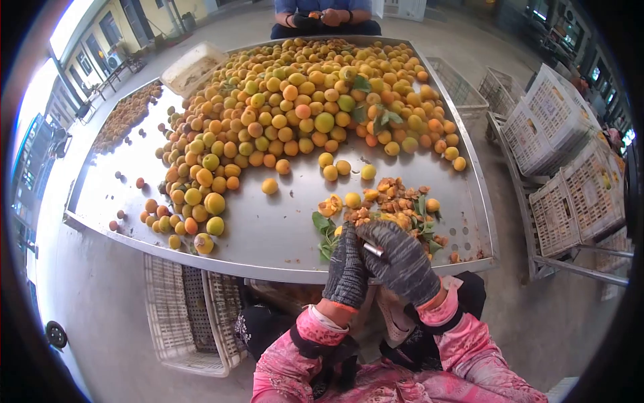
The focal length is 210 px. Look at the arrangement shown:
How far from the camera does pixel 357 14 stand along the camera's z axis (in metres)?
0.703

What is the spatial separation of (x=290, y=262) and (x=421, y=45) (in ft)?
7.550

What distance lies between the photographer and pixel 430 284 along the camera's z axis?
226 mm

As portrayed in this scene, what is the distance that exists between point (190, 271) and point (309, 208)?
734mm

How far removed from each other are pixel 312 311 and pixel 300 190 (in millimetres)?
314

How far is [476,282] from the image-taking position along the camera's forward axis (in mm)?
297

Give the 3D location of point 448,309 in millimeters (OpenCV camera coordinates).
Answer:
(173, 166, 219)

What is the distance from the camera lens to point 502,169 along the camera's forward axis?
0.798m

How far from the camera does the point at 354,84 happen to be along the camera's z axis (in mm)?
489

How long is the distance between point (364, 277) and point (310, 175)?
1.113 ft

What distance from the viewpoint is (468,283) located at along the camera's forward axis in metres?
0.297

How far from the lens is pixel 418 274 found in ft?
0.753

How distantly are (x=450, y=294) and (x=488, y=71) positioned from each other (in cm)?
156.8

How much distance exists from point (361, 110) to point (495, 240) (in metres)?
0.465

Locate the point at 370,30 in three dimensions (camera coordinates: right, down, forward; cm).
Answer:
(22.4, -82.1, 79.7)

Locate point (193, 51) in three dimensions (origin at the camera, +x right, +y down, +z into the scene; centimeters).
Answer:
(-67.5, -70.8, 69.9)

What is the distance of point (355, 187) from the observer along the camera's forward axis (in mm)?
517

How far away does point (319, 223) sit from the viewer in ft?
1.436
